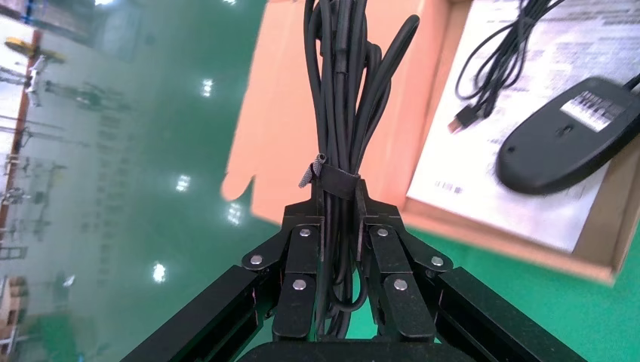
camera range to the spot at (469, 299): 0.092 meters
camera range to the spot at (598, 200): 0.240 meters
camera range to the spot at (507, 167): 0.264 meters
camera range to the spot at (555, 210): 0.255 meters
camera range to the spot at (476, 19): 0.306 meters
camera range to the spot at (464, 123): 0.300 meters
